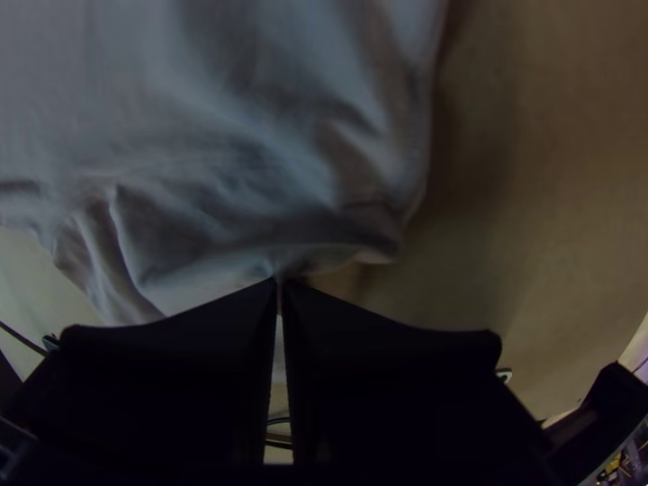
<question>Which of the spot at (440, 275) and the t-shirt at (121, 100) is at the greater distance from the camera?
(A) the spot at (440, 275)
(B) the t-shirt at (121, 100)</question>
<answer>(A)</answer>
